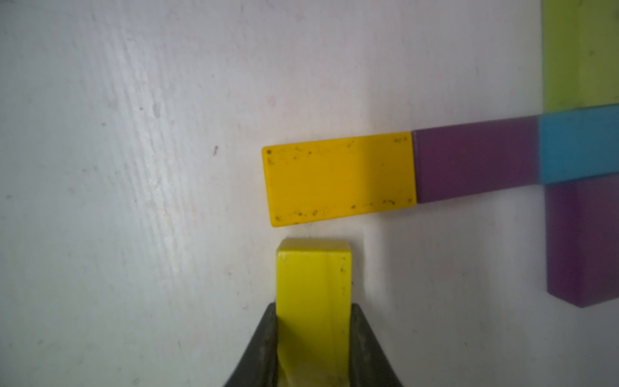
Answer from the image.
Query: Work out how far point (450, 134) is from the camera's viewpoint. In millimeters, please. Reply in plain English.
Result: From where the picture was taken, point (450, 134) is about 90 millimetres away.
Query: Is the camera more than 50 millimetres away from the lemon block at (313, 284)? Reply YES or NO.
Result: YES
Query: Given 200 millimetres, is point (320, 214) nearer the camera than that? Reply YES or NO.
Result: YES
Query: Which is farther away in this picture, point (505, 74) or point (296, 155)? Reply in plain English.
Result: As for point (505, 74) and point (296, 155), the farther away is point (505, 74).
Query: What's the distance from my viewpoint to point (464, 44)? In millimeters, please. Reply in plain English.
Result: The camera's distance to point (464, 44) comes out to 102 millimetres.
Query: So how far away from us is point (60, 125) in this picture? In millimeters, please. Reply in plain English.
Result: Looking through the camera, point (60, 125) is about 81 millimetres away.
